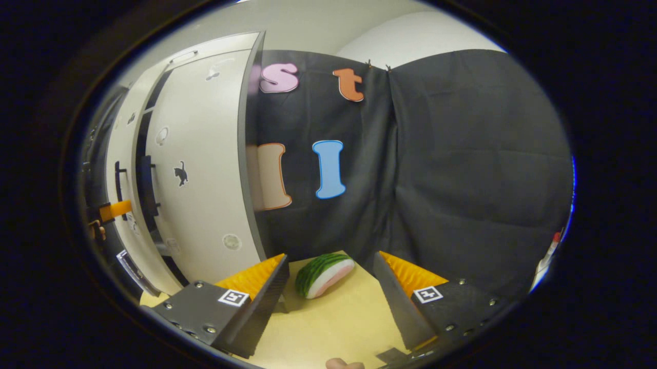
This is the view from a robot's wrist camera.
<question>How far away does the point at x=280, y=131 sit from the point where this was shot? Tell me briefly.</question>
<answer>The point at x=280, y=131 is at a depth of 0.625 meters.</answer>
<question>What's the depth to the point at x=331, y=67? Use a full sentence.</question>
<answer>Looking through the camera, the point at x=331, y=67 is about 0.669 meters away.</answer>
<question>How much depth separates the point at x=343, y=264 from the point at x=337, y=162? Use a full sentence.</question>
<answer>The offset in depth of the point at x=337, y=162 relative to the point at x=343, y=264 is 0.271 meters.</answer>
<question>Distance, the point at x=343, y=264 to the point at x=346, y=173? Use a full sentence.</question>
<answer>A straight line from the point at x=343, y=264 to the point at x=346, y=173 would be 0.483 meters long.</answer>
